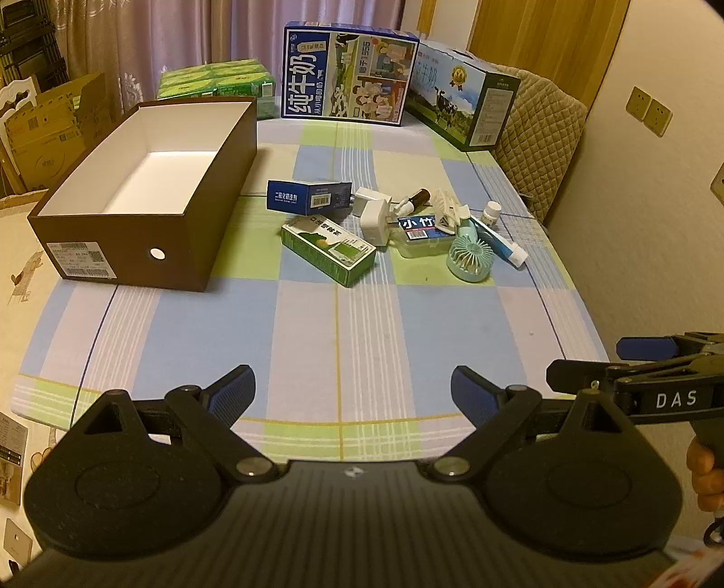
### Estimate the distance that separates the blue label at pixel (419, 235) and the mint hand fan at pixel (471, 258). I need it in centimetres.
Approximately 7.7 centimetres.

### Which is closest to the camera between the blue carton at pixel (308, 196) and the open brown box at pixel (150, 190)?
The blue carton.

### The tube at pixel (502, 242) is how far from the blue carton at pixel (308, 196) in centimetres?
Approximately 29.0 centimetres.

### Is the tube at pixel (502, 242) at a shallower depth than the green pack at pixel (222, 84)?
Yes.

